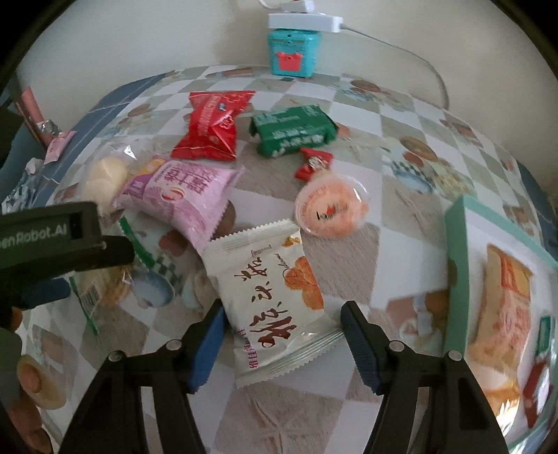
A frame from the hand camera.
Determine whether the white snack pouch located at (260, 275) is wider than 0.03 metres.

Yes.

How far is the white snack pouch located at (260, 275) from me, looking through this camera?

0.114 metres.

